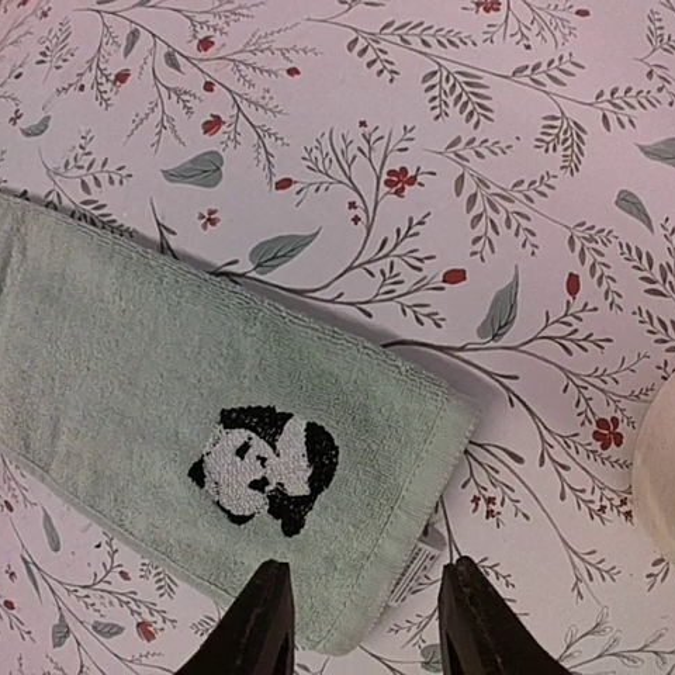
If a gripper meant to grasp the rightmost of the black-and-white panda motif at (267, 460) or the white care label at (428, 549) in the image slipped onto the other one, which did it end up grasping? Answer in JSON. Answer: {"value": "the black-and-white panda motif"}
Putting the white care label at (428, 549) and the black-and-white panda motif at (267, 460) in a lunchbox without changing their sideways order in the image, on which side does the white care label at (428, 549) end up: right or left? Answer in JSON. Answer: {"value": "right"}
